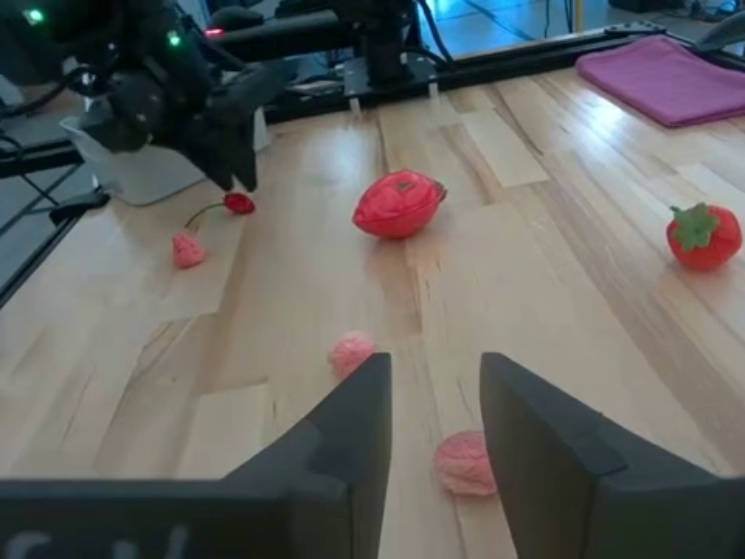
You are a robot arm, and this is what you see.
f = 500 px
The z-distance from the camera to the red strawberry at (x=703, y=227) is twenty-nine centimetres.
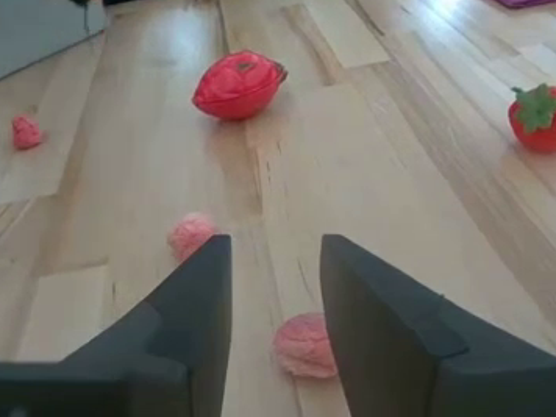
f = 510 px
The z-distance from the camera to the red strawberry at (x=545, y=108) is twenty-nine centimetres.
